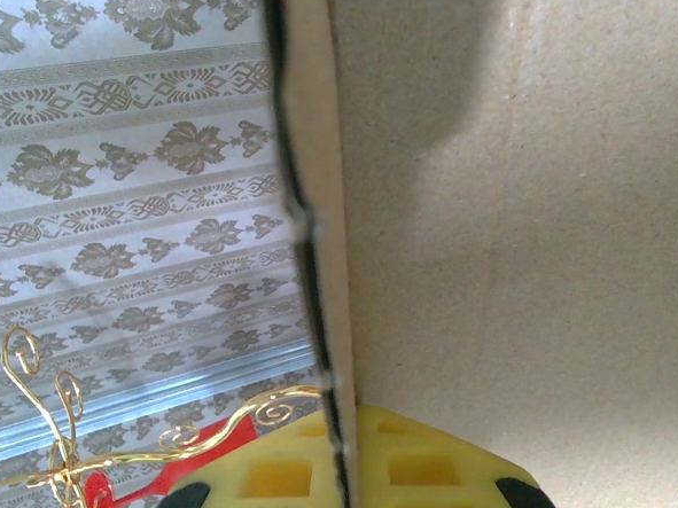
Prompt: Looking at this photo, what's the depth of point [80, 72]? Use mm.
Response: Its depth is about 379 mm.

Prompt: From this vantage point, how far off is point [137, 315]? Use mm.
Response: Approximately 652 mm.

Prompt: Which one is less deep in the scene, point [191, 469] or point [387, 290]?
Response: That's point [387, 290].

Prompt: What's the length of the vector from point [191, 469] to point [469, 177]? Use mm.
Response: ~450 mm

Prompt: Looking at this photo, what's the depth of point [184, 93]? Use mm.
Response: Looks like 422 mm.

